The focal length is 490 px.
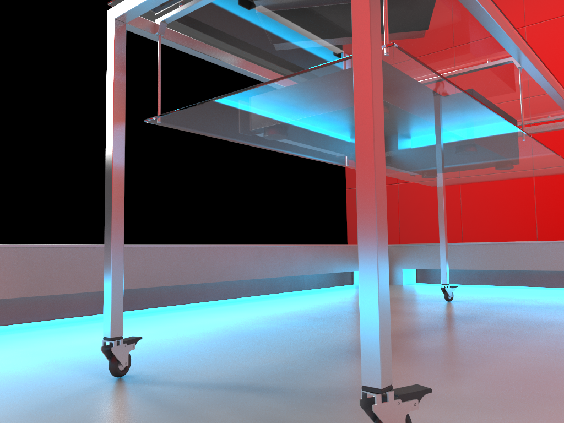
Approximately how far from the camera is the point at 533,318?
152 centimetres

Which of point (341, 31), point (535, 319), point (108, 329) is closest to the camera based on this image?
point (108, 329)

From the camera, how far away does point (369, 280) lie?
0.53 metres

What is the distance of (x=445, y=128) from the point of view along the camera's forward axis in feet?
3.38

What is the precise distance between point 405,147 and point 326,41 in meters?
0.33

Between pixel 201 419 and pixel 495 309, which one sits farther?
pixel 495 309

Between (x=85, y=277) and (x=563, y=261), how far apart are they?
2.24 metres

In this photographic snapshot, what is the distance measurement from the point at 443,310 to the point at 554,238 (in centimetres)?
191

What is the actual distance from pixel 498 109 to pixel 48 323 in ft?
5.08

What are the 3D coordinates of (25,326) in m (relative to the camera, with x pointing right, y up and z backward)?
(-0.79, -0.36, -1.51)

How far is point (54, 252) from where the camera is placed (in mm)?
1482

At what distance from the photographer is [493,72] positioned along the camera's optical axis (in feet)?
4.25

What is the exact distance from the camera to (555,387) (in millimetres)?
773

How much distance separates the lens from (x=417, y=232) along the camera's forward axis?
151 inches

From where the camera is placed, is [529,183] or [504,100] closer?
[504,100]

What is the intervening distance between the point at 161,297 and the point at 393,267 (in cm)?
160

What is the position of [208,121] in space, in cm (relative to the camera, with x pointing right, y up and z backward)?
(-14, 17, -95)

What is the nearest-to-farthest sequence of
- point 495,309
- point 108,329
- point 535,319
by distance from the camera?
point 108,329
point 535,319
point 495,309

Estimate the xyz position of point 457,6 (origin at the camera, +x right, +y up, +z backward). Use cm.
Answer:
(34, 39, -94)

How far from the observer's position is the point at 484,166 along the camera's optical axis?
1515mm

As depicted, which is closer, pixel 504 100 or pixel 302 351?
pixel 302 351

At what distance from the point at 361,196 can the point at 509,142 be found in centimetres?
81

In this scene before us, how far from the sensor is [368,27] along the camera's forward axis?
546 mm
